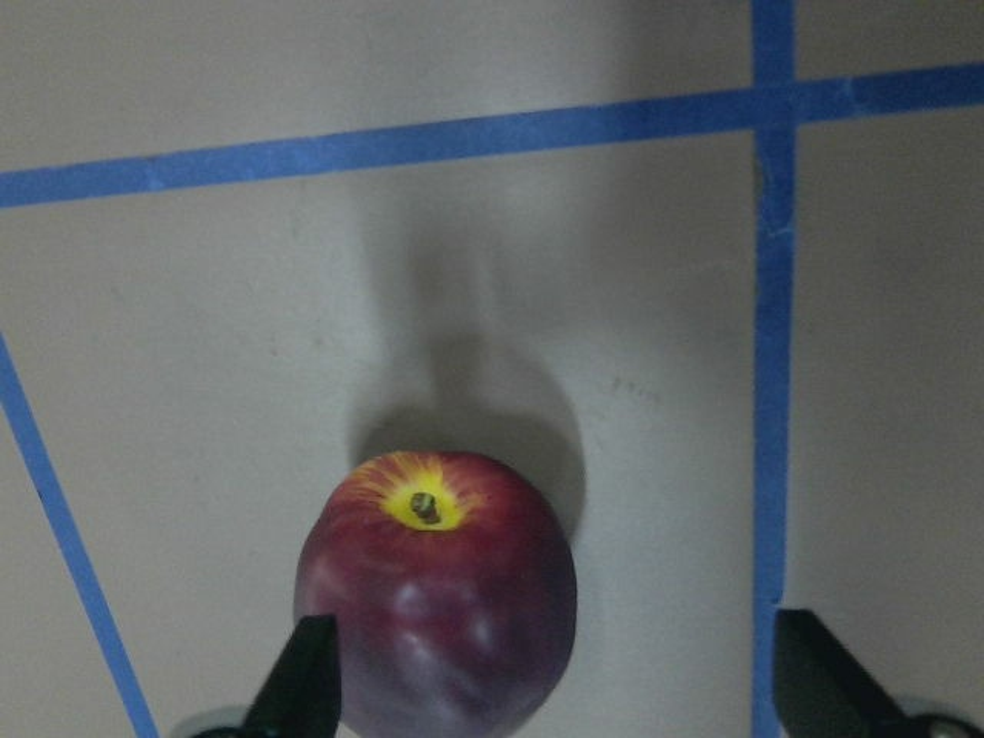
How big is the gap between the gripper tips and the maroon apple at (434, 592) in cm?
3.1cm in a straight line.
